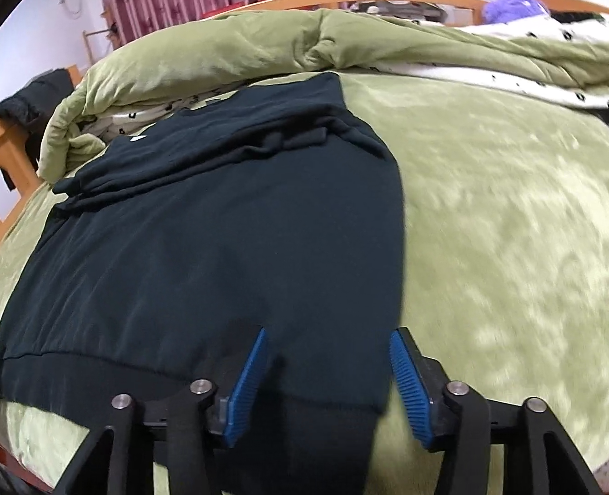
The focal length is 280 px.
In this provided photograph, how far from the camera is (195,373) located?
0.136 m

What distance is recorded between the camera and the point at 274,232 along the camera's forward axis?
0.651 ft

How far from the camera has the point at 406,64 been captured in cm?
47.3

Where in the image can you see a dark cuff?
(315, 461)

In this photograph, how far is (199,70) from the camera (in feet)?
1.731

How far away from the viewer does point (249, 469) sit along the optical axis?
9.6cm

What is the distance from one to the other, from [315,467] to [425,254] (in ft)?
0.451

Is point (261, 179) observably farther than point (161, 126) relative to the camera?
No

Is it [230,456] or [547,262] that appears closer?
[230,456]

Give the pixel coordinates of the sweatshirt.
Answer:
(215,234)

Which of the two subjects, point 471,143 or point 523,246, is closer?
point 523,246

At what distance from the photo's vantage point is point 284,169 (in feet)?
0.852

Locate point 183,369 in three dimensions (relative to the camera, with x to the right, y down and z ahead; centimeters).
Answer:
(-7.1, 6.8, 13.9)

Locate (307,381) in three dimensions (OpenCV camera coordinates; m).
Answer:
(0.001, 0.063, 0.122)

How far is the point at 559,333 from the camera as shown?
106 millimetres

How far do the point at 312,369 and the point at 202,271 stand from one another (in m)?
0.105

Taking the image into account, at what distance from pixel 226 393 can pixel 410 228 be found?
0.157 m

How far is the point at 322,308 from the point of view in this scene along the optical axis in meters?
0.148

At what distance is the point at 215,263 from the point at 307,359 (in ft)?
0.320

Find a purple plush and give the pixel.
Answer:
[514,2]
